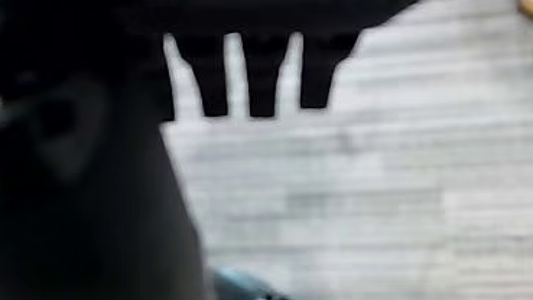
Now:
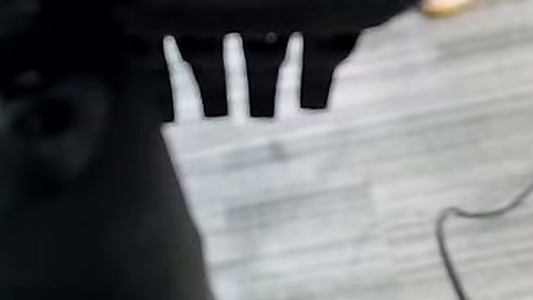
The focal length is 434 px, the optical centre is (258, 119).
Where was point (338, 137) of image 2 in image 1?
[413, 136]
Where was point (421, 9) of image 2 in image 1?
[522, 11]
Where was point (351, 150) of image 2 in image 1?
[425, 151]
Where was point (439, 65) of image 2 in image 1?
out of view
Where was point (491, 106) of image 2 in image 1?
out of view
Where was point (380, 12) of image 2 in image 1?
on the gripper
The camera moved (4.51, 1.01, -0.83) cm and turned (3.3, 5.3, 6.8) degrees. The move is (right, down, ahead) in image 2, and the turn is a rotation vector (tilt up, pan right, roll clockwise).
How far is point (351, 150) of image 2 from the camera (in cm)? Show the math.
In image 1: (425, 151)
Lens distortion: small
With the camera's turn undone = (425, 151) rotated by (-3.3, -5.3, -6.8) degrees = (385, 158)
Disparity in x = 385 - 351 = 34 px
Pixels from centre = 385 - 258 = 127 px
Depth = (focal length * move right - pixels from centre * move ahead) / disparity = (434 * 4.51 - 127 * (-0.83)) / 34 = (1957.34 - (-105.41)) / 34 = 2062.75 / 34 = 60.7 cm
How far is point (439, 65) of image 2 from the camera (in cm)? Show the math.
In image 1: out of view, so can't triangulate
Estimated depth ≈ 63.2 cm
